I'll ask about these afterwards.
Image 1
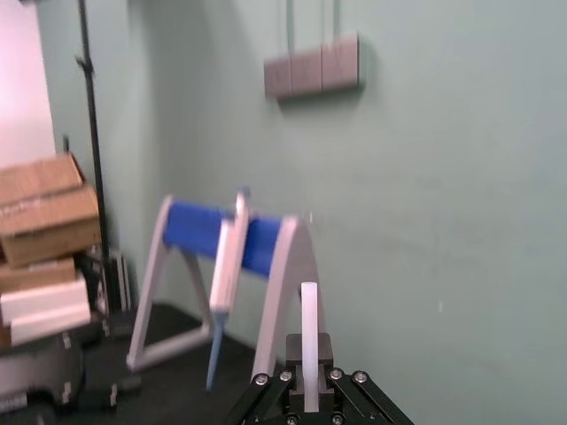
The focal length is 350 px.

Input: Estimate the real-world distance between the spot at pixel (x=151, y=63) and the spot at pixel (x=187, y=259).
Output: Approx. 0.97 m.
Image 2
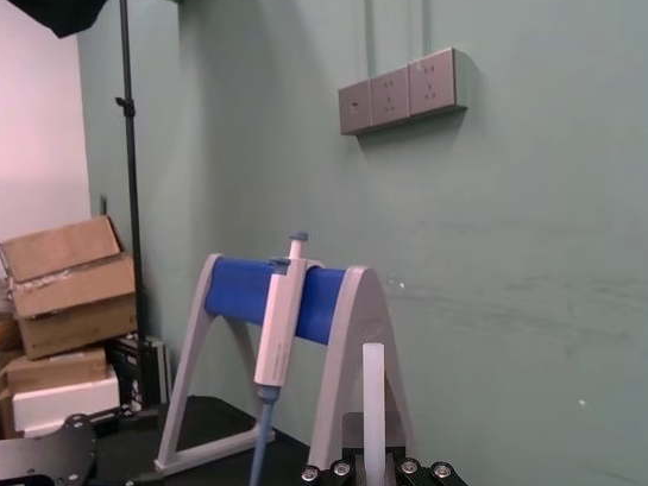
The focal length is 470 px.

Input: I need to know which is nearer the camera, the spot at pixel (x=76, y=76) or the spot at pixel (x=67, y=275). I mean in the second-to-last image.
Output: The spot at pixel (x=67, y=275).
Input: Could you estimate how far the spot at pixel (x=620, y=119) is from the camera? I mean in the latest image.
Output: Approx. 0.56 m.
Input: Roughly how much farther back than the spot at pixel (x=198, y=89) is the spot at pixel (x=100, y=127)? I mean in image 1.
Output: Approx. 0.57 m.
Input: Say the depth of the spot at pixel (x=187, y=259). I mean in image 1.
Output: Approx. 0.61 m.
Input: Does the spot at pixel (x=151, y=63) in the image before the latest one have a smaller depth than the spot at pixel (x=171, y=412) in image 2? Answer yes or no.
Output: No.
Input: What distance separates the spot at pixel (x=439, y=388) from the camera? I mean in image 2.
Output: Approx. 0.79 m.
